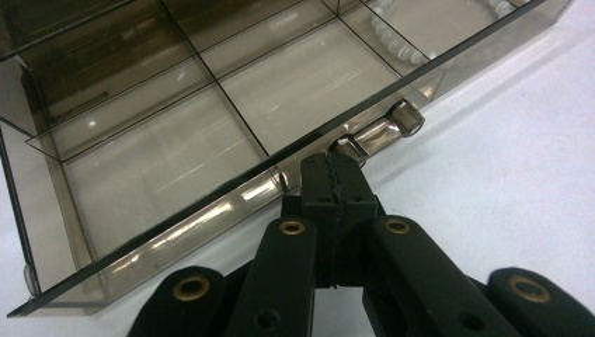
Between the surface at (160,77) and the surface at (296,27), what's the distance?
around 72 mm
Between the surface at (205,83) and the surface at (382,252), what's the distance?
around 117 mm
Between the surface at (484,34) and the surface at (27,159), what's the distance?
around 183 mm
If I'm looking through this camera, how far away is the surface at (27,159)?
around 125 mm
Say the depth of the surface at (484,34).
around 105 mm
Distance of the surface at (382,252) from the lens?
around 64 mm
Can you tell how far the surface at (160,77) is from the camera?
around 148 mm
